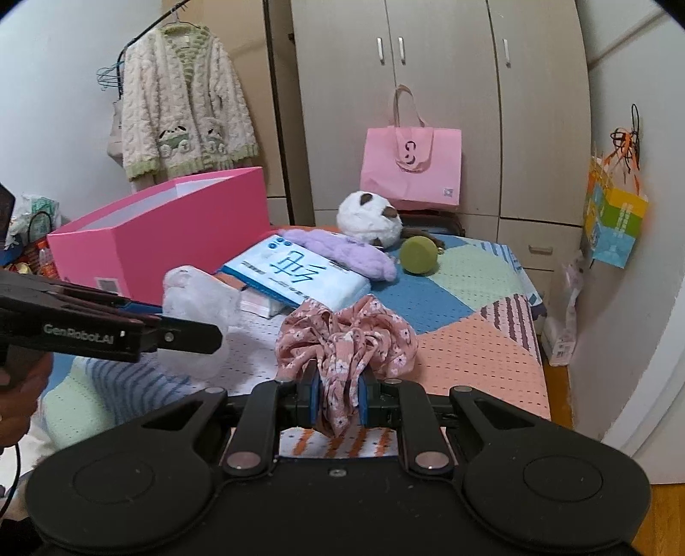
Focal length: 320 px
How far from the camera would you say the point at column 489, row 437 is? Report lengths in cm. Roughly 6.0 cm from the viewpoint.
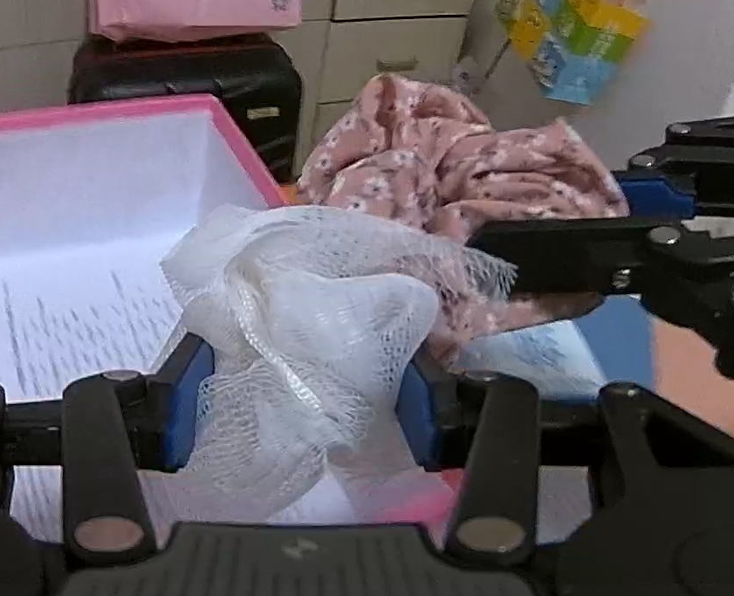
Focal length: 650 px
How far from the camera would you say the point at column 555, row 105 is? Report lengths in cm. Roughly 116.6 cm from the viewpoint.
